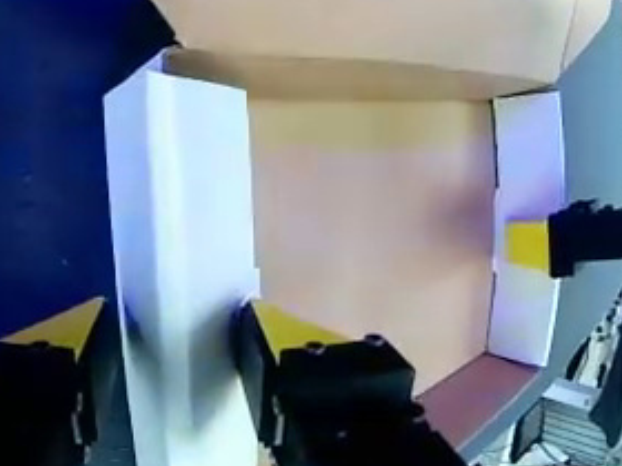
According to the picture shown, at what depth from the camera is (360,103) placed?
160 mm

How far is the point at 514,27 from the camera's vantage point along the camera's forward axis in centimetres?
14.1

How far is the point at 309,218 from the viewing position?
0.151 metres

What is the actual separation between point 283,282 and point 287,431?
0.073 m

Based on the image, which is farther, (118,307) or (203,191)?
(118,307)

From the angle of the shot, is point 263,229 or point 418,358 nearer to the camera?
point 263,229

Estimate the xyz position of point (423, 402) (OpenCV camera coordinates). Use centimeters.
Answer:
(5.6, 8.0, 20.6)

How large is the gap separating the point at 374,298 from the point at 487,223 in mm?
86

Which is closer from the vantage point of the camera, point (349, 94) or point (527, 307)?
point (349, 94)

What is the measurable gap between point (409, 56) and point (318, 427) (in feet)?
0.303

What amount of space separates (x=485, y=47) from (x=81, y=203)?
13.0 cm

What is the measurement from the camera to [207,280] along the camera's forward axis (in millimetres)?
99

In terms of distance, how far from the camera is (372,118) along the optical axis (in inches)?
6.47

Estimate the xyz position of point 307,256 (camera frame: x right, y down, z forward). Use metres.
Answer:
(-0.001, 0.008, 0.153)

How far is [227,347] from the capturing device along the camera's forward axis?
108mm

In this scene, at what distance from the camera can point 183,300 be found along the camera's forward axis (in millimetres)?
95

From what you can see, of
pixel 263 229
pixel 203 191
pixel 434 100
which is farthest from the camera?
pixel 434 100

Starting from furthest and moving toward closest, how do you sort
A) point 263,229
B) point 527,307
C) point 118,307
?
point 527,307 > point 263,229 > point 118,307

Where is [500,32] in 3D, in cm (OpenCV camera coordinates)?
(6.7, -6.1, 13.7)

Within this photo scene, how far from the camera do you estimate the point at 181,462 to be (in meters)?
0.102

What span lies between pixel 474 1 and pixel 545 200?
0.404ft

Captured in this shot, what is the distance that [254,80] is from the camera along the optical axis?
0.111 meters

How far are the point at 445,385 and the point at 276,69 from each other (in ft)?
0.587
